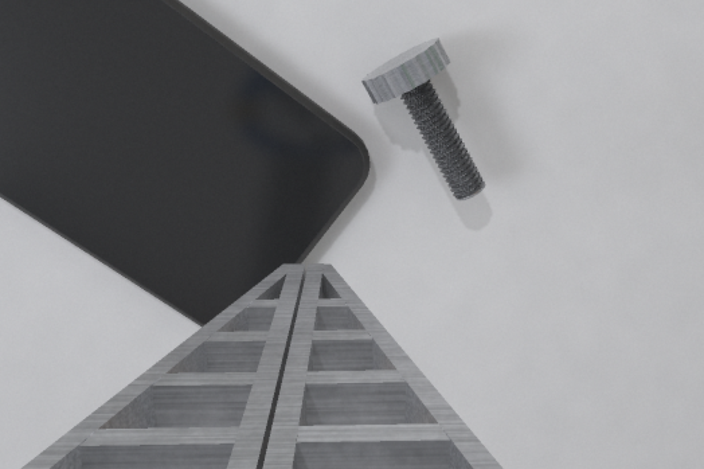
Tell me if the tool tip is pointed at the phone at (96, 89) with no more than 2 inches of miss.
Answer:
no
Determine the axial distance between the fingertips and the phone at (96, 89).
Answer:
6.8 centimetres
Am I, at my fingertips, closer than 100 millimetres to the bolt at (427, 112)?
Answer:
yes
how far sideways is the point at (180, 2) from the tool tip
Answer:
3.9 centimetres to the left
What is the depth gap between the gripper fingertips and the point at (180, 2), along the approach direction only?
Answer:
7.5 centimetres
